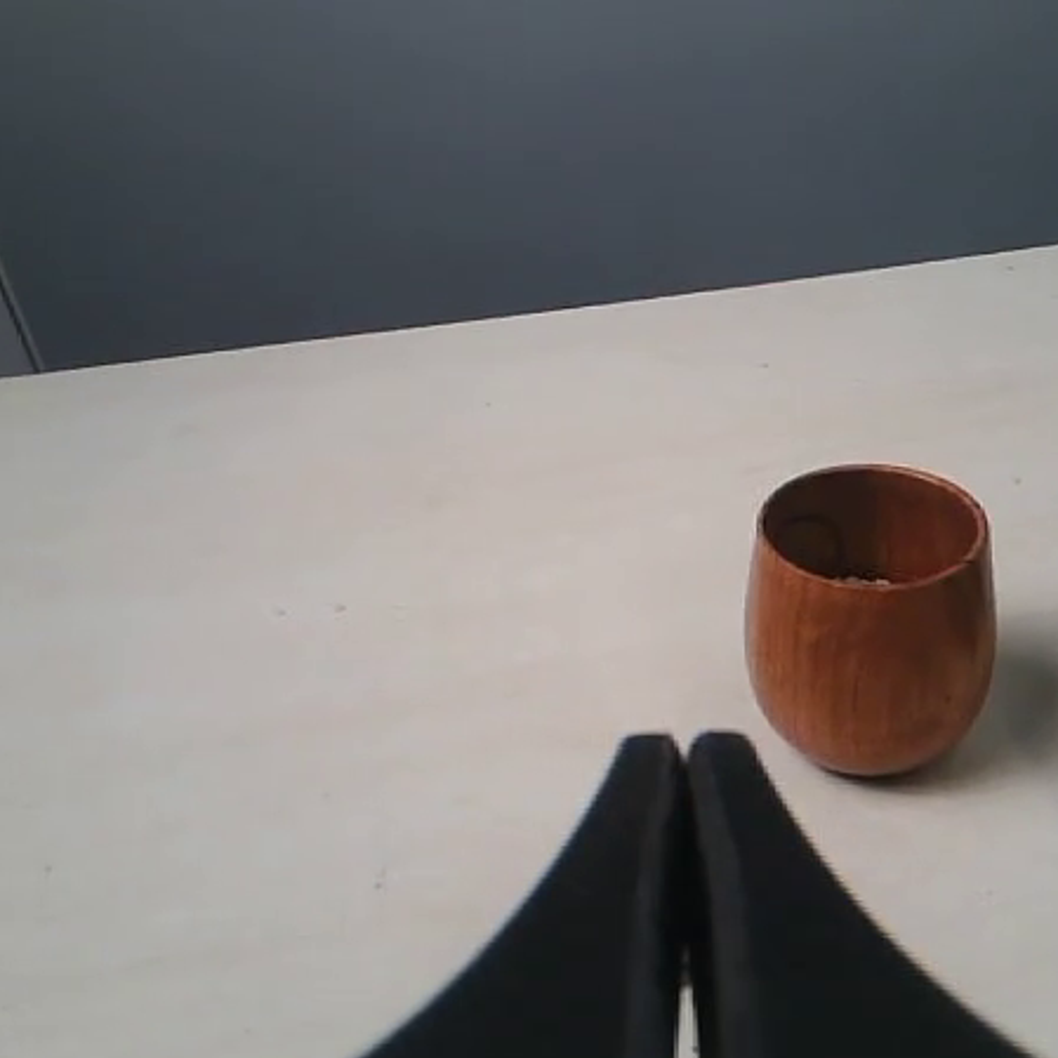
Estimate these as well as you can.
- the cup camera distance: 12.5 inches
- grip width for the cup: 2.8 inches
